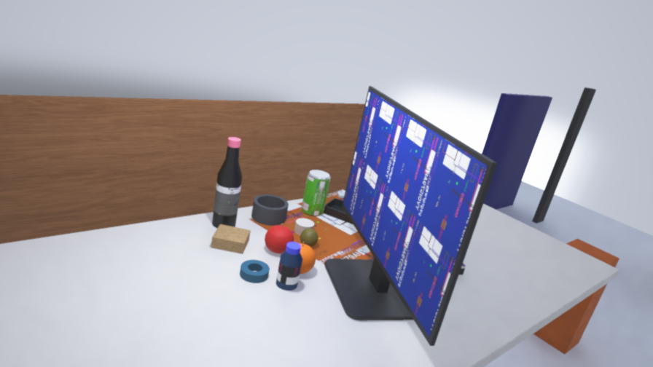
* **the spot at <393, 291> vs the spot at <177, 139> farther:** the spot at <177, 139>
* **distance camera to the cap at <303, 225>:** 1202 mm
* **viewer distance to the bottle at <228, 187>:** 1115 mm
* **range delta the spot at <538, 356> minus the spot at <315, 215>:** 1065 mm
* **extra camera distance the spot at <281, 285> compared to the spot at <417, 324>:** 153 mm
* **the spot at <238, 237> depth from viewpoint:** 1077 mm
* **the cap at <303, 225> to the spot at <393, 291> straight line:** 306 mm
